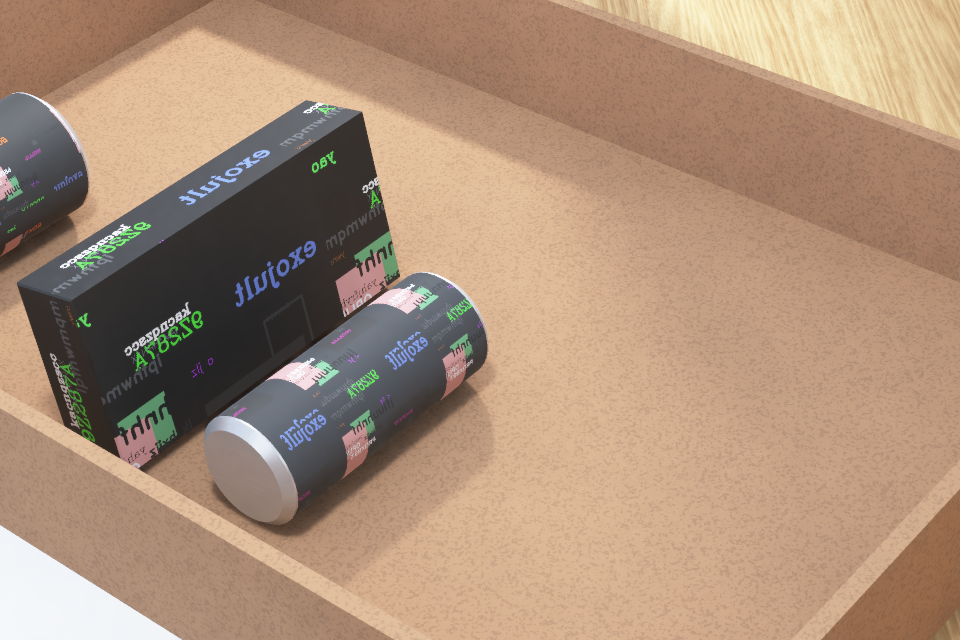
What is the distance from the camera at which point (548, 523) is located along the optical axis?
89.7cm

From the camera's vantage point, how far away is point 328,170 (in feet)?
3.194

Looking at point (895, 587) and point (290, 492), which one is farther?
point (290, 492)

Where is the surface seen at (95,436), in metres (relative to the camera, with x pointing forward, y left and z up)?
(0.919, 0.166, -0.050)

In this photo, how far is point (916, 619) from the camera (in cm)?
81.8

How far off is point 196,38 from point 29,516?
419mm

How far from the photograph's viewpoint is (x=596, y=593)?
0.863 m

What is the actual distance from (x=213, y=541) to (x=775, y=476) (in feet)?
0.841

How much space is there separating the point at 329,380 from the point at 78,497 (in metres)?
0.116

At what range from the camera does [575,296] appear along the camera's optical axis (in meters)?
1.022

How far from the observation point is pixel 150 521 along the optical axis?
82.1 cm

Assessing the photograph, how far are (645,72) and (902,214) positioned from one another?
6.05 inches

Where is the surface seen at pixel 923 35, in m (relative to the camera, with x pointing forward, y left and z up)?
(1.215, -0.253, 0.162)

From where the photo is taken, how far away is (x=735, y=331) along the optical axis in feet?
3.269

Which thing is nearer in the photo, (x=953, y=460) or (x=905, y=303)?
(x=953, y=460)

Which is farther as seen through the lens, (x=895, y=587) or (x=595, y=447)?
(x=595, y=447)

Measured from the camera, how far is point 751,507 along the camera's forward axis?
0.901 meters
